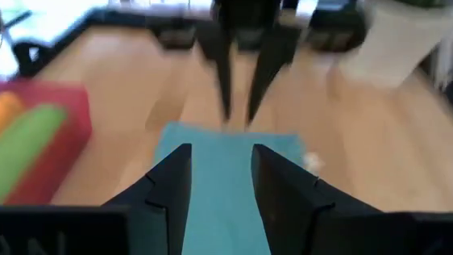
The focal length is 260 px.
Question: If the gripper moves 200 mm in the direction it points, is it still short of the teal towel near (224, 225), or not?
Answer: no

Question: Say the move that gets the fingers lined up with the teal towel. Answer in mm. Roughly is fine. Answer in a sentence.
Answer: To face the teal towel head-on, the hand should translate 17 mm right and 152 mm down.

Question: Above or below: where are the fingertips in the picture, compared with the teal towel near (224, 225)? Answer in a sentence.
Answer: In the picture, the fingertips are above the teal towel near (224, 225).

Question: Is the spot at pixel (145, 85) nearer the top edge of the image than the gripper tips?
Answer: Yes.

